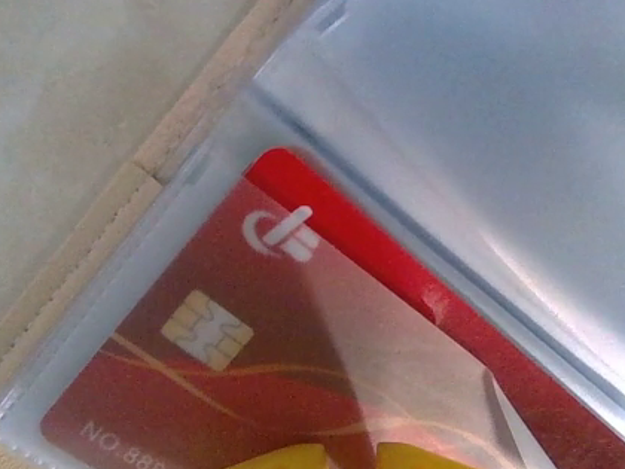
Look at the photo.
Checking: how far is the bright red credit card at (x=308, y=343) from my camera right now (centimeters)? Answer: 9.1 centimeters
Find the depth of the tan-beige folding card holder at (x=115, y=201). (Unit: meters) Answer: 0.087 meters
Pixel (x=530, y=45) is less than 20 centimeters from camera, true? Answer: Yes
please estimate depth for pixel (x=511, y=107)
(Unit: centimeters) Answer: 8.6 centimeters
